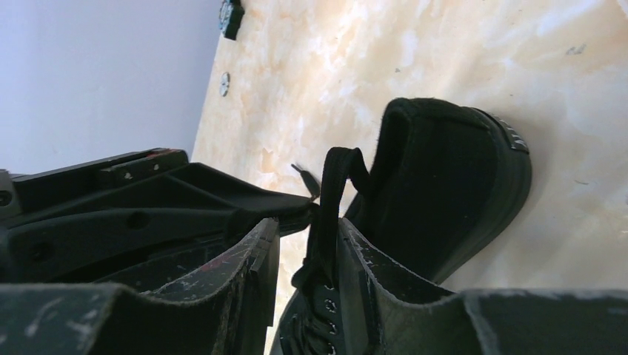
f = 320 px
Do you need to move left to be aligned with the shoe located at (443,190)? no
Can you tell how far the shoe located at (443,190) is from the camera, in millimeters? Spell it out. one hundred twenty-seven millimetres
